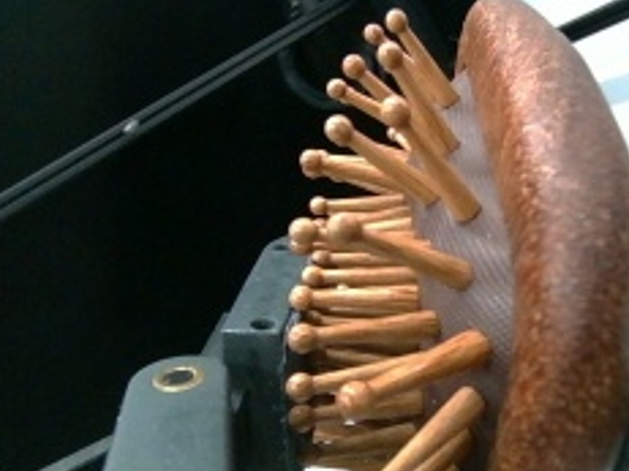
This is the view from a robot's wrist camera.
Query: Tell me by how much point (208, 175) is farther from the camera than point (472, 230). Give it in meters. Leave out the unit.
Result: 1.3
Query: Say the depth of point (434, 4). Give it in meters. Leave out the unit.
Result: 1.4
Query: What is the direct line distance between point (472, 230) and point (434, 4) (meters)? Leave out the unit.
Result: 1.5
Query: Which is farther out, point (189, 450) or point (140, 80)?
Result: point (140, 80)
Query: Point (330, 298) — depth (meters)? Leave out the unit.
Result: 0.1
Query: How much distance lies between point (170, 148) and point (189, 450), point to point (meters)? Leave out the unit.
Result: 1.3
